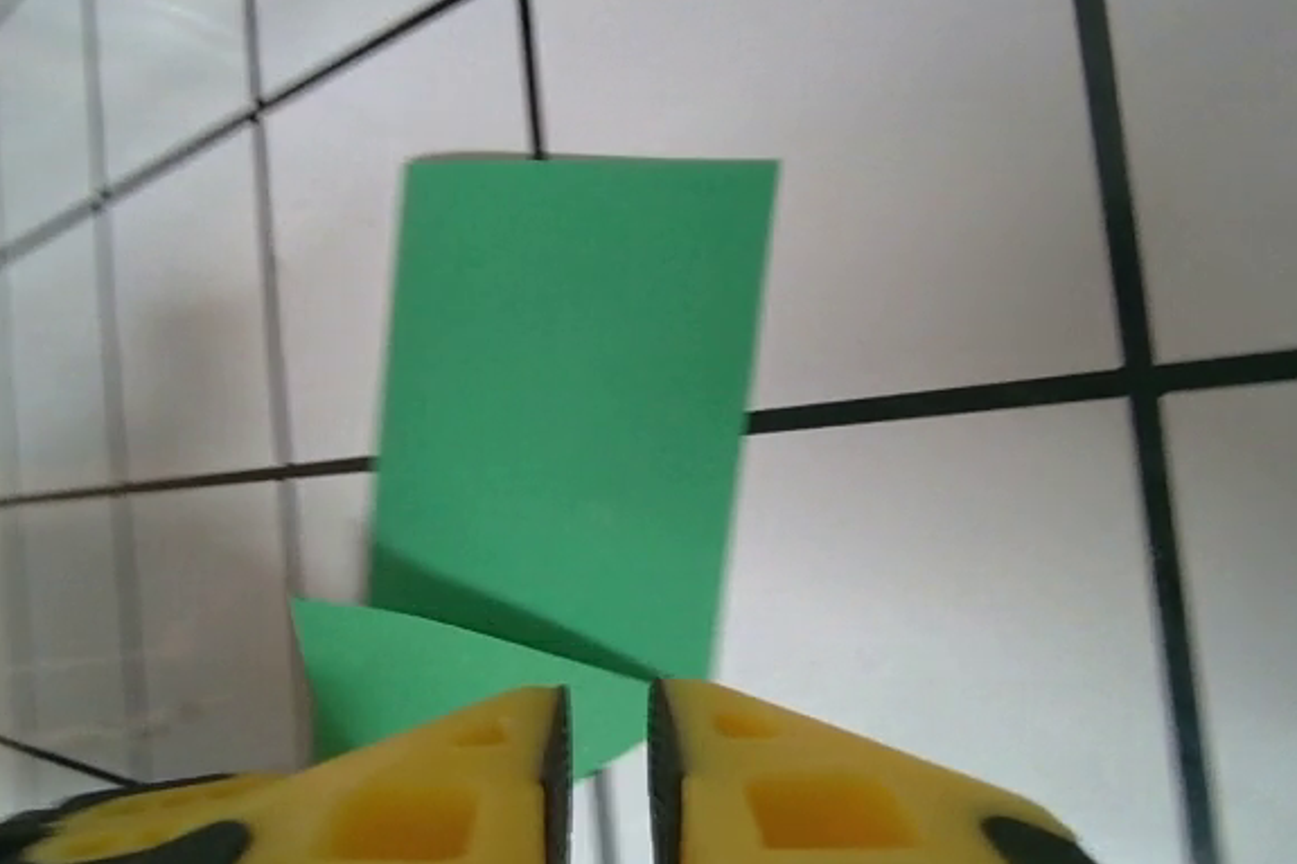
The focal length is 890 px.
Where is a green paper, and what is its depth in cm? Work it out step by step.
Pixel: (571, 350)
Endpoints: (541, 648), (592, 161)
Size in pixels = √((592 - 541)² + (648 - 161)²) = 490 px
Physical size ≈ 9.9 cm
Depth = focal length · physical size / size in pixels = 890 · 9.9 / 490 = 18.0 cm
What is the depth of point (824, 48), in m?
0.144
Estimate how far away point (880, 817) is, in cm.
6.8
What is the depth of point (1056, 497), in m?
0.124
